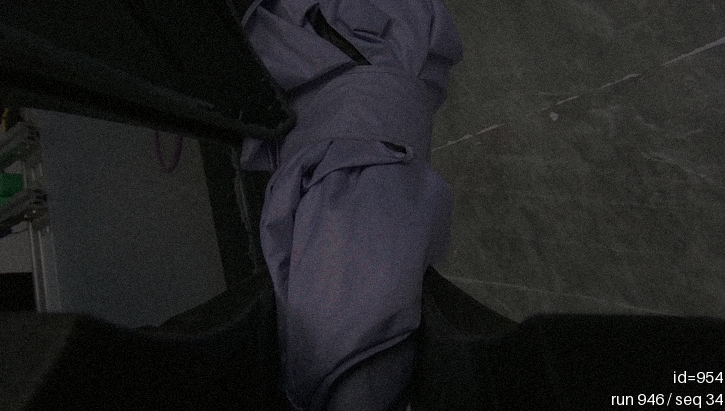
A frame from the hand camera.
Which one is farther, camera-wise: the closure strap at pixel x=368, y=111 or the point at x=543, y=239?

point at x=543, y=239

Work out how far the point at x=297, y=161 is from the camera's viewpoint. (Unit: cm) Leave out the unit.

10

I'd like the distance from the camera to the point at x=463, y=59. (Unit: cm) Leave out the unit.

33

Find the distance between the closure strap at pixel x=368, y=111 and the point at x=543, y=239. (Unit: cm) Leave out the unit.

24

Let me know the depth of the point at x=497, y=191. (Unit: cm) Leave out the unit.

31

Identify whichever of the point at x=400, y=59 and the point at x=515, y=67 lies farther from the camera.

point at x=515, y=67

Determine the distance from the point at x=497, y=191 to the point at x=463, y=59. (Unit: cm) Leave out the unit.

12

